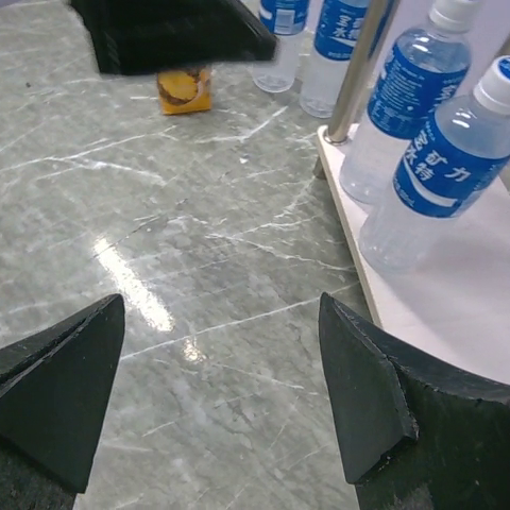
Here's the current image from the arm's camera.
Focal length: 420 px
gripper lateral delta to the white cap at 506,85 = Right: 16cm
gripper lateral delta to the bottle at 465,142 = Right: 16cm
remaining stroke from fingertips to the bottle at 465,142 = 15cm
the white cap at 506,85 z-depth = 24cm
